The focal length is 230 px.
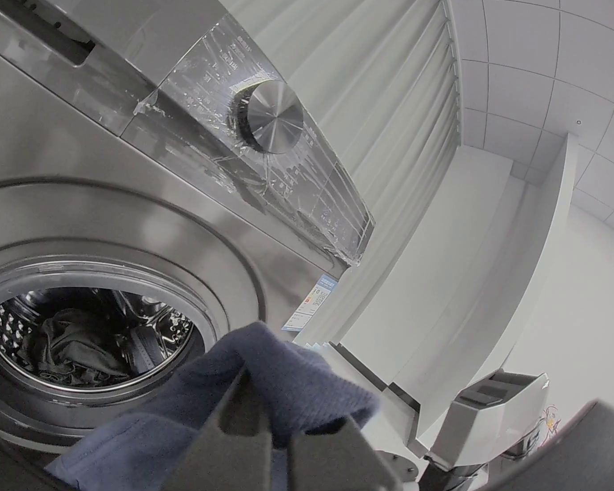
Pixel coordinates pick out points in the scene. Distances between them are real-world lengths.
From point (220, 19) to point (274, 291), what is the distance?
0.28 meters

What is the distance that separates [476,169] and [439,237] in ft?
3.30

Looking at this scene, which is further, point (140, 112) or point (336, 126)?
point (336, 126)

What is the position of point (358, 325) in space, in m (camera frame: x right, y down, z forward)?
(0.578, 0.890, 2.507)

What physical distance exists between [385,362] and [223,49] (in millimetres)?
2706

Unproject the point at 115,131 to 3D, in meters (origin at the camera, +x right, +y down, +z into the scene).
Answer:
(-0.116, -0.069, 0.100)

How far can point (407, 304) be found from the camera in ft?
7.78

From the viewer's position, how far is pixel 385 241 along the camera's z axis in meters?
2.04

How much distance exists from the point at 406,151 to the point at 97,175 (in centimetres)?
176.9

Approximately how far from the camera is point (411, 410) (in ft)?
6.77

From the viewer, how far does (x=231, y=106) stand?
0.462 ft

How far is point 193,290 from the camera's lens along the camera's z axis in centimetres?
21.5

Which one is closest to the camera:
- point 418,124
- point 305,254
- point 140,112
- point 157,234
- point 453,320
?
point 140,112

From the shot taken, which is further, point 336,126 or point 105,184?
point 336,126

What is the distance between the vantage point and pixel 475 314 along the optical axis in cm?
209.6

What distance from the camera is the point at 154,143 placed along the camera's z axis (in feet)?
0.40

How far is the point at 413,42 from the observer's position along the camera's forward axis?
1.03 metres

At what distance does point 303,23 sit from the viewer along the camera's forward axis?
62.2 centimetres

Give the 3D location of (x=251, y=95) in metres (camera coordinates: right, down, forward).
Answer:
(-0.037, -0.106, 0.138)

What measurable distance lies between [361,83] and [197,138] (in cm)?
111.4

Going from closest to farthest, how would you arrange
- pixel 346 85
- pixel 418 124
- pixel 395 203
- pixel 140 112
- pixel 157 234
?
pixel 140 112, pixel 157 234, pixel 346 85, pixel 418 124, pixel 395 203

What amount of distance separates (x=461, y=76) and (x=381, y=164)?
1.48m

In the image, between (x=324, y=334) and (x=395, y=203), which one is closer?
(x=395, y=203)
